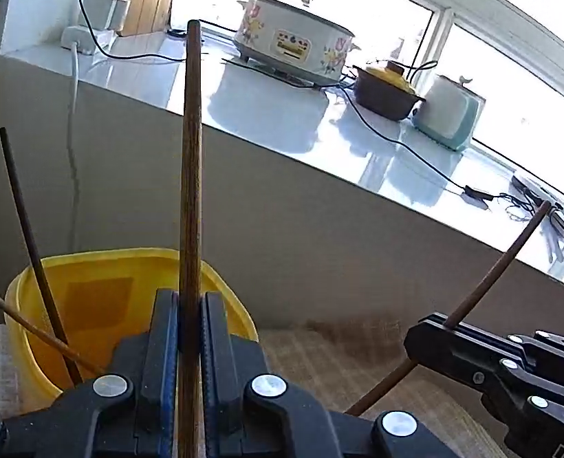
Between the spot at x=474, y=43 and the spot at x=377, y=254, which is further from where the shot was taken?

the spot at x=474, y=43

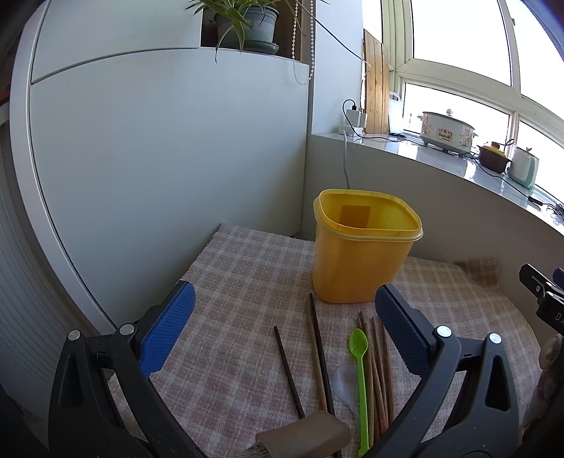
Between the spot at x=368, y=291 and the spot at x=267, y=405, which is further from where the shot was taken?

the spot at x=368, y=291

